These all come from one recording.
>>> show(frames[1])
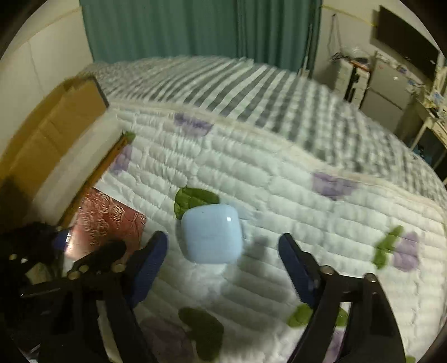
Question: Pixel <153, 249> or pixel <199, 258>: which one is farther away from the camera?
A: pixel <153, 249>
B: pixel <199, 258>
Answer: B

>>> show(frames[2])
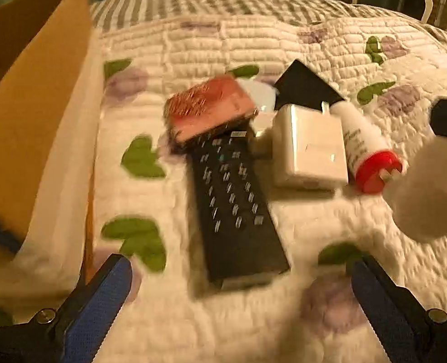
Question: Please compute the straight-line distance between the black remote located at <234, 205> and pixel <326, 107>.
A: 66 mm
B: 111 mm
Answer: B

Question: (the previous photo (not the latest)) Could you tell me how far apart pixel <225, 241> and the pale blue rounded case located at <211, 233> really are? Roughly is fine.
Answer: 12 mm.

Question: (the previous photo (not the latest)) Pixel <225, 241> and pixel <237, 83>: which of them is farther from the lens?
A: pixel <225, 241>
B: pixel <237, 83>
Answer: B

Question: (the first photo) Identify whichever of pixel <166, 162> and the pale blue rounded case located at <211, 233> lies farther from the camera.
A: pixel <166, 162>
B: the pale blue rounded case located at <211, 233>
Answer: A

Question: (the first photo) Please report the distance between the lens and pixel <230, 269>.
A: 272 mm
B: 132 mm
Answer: B

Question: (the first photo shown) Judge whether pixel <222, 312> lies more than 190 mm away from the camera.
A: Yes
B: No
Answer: B

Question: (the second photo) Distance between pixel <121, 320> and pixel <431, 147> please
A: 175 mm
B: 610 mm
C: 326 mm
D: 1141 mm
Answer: A

